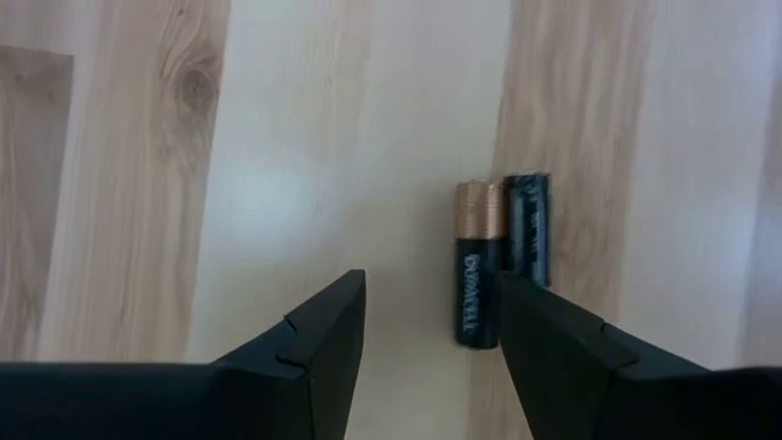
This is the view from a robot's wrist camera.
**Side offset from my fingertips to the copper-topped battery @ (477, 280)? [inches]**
right by 0.5

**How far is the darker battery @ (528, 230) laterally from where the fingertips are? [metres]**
right by 0.028

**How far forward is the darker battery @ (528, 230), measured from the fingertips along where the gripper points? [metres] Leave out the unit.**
0.008

